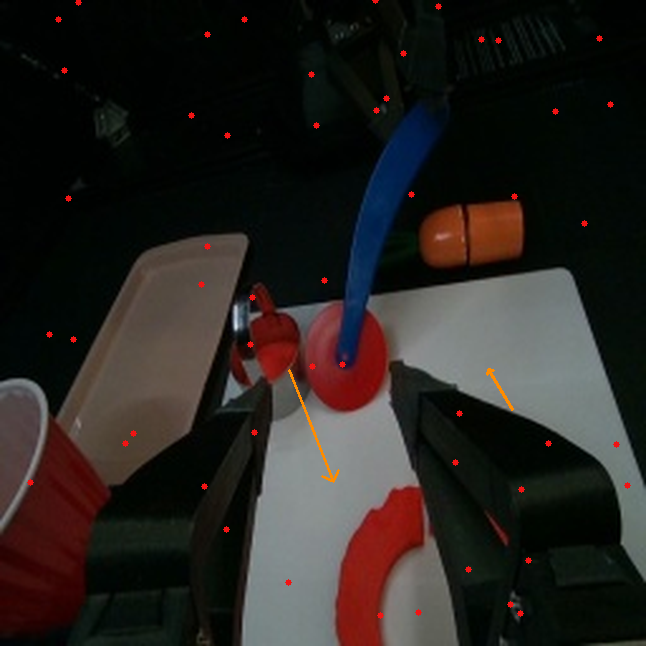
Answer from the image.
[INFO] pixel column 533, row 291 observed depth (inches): 11.5
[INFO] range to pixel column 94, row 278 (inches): 19.0
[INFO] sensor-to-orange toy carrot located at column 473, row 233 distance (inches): 11.9
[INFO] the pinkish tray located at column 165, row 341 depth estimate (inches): 15.0
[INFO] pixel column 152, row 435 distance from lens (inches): 12.8
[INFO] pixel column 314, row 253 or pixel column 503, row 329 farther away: pixel column 314, row 253
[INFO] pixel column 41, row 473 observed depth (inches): 7.8
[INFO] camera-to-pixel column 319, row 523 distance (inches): 9.8
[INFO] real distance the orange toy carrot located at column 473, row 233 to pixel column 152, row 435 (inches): 11.2
